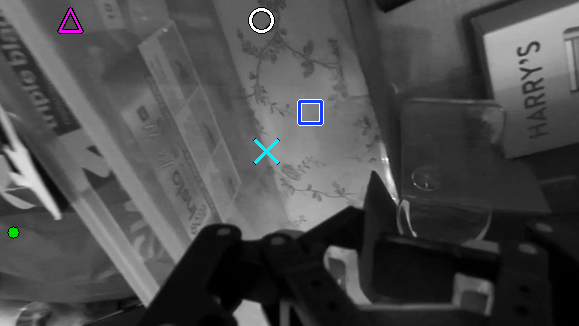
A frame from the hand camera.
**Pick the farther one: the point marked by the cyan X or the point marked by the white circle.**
the point marked by the cyan X

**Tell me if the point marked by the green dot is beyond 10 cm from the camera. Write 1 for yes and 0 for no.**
1

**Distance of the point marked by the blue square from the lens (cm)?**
40.4 cm

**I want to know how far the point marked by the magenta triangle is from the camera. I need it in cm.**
19.6 cm

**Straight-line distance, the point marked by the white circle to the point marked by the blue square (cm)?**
10.2 cm

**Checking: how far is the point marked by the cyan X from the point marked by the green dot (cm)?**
25.9 cm

